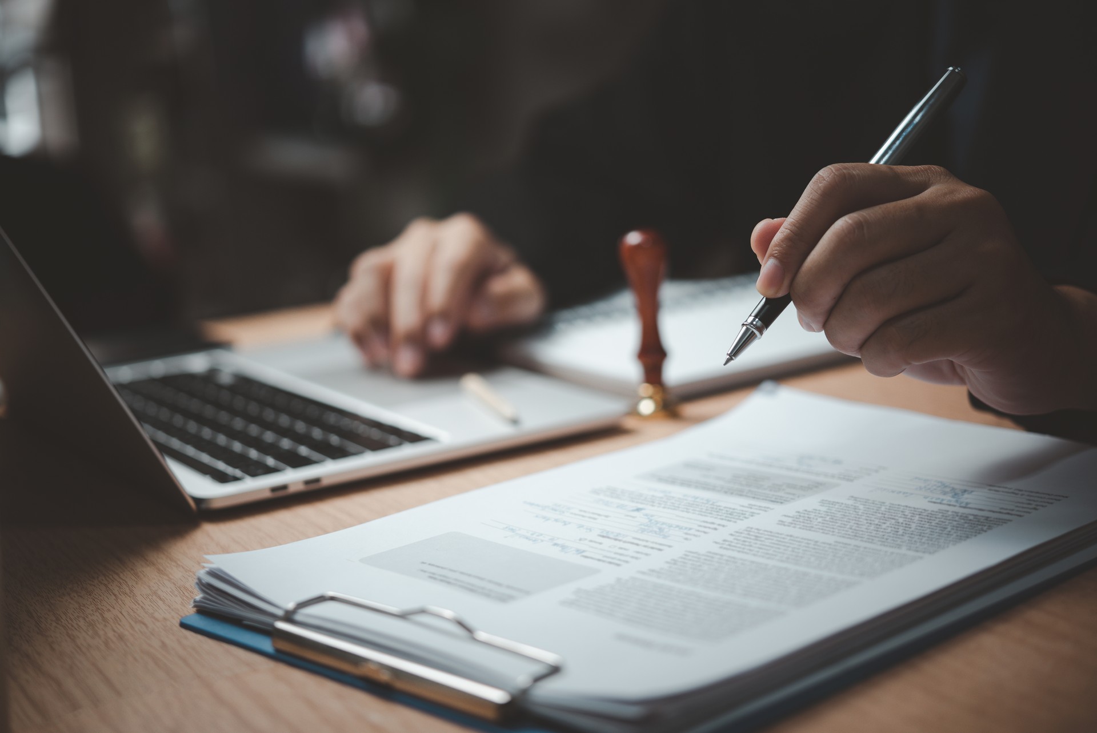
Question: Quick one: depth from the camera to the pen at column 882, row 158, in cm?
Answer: Maybe 49.4 cm.

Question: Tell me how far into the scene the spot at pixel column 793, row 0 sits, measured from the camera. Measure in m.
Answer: Its depth is about 0.956 m.

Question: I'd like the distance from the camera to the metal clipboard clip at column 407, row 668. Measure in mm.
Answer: Somewhere near 382 mm.

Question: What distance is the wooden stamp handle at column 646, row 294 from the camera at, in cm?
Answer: The camera is 64.7 cm from the wooden stamp handle at column 646, row 294.

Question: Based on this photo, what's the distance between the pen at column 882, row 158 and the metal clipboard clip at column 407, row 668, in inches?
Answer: Straight line: 10.7 in.

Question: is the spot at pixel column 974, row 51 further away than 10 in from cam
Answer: Yep

